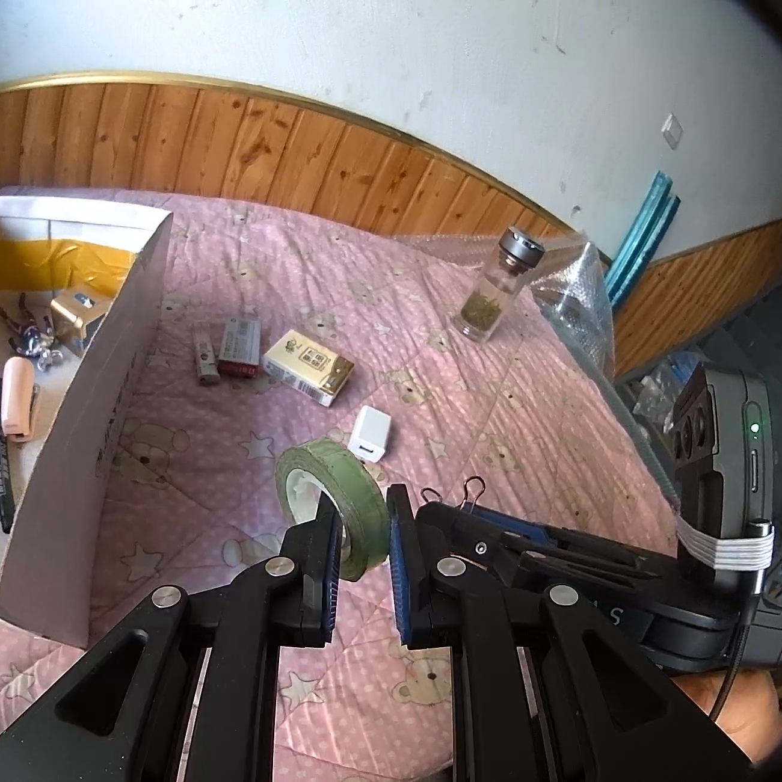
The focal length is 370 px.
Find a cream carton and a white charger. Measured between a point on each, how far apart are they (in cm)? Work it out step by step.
Cream carton: at (308, 367), depth ≈ 33.5 cm
White charger: at (370, 443), depth ≈ 31.2 cm
Offset across the image ≈ 8.5 cm
Depth offset = 33.5 - 31.2 = 2.3 cm
Total distance = √(offset across the image² + depth offset²) = √(8.5² + 2.3²) = 8.8 cm
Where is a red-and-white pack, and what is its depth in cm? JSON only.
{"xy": [239, 349], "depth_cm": 32.9}
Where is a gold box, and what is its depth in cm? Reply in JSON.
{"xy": [77, 313], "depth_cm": 23.7}
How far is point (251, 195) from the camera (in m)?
0.605
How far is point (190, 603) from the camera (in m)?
0.065
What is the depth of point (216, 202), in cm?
54.9
